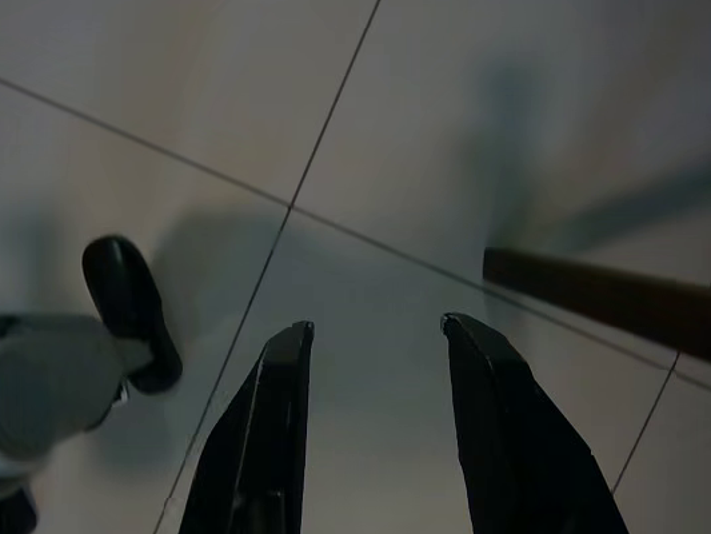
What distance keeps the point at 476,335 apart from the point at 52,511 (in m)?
0.743

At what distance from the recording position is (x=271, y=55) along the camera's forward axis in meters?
0.630

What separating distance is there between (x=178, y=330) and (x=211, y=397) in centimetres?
9.3

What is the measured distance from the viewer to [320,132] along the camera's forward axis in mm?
649

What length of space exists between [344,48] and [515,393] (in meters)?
0.630

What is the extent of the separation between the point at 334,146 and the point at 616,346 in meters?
0.489

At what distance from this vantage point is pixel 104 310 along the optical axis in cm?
61.6

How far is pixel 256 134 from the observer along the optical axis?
63.6 centimetres

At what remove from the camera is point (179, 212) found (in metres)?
0.632

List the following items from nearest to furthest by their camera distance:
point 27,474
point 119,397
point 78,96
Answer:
point 27,474, point 119,397, point 78,96

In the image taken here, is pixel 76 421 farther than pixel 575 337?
No

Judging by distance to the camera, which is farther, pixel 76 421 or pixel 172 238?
pixel 172 238

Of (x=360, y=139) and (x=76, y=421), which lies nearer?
(x=76, y=421)

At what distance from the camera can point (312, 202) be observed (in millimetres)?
657

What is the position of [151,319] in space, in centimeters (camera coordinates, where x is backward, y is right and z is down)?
(-62.7, -24.2, 6.2)

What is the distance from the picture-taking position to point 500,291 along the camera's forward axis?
0.732 metres

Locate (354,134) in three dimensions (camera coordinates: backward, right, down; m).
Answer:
(-0.657, -0.002, -0.164)

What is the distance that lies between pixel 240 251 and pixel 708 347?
0.478 meters

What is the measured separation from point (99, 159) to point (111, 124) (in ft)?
0.141

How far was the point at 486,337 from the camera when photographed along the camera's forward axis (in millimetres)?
98

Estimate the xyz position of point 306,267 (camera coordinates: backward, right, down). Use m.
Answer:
(-0.666, -0.062, 0.000)

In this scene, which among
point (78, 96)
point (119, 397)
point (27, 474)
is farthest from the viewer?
point (78, 96)

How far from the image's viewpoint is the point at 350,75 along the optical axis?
25.49 inches
